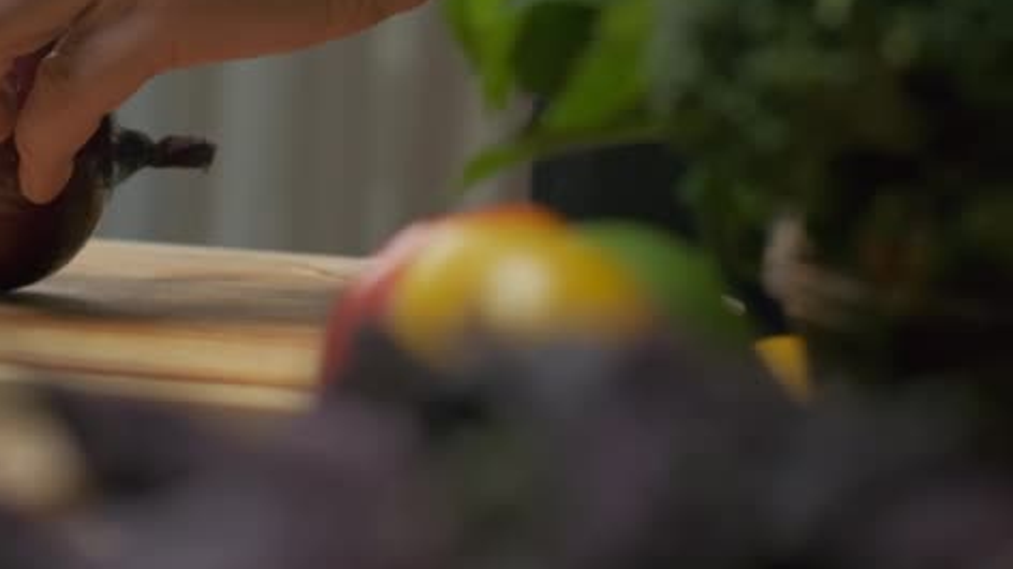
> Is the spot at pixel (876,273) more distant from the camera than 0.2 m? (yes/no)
Yes
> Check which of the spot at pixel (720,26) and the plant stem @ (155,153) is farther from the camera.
The plant stem @ (155,153)
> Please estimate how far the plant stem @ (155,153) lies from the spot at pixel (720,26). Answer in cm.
37.1 cm
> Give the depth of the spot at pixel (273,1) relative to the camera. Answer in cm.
73.2 cm
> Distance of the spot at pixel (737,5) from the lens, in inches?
18.4 in
